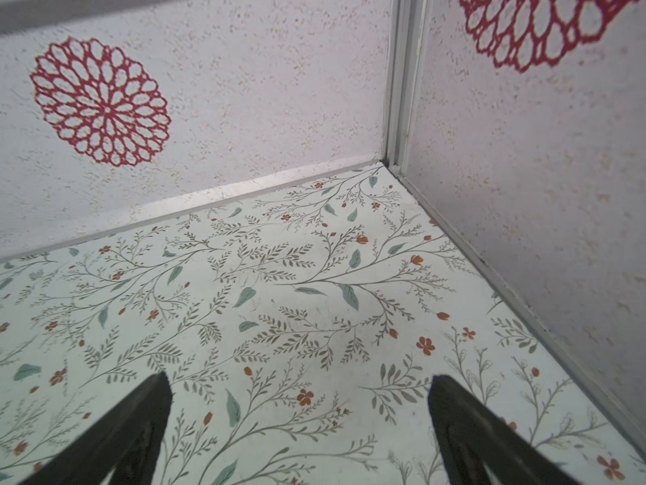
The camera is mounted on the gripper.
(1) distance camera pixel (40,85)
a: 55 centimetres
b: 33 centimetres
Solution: b: 33 centimetres
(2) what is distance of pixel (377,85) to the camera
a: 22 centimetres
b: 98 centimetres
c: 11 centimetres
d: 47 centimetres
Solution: d: 47 centimetres
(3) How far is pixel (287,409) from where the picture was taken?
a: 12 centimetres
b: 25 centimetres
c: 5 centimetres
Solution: b: 25 centimetres
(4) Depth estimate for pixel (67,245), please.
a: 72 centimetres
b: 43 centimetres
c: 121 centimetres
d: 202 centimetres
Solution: b: 43 centimetres
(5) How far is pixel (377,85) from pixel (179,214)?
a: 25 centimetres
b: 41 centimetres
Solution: b: 41 centimetres
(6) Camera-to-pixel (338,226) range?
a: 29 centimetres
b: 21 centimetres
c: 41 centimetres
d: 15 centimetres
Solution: c: 41 centimetres
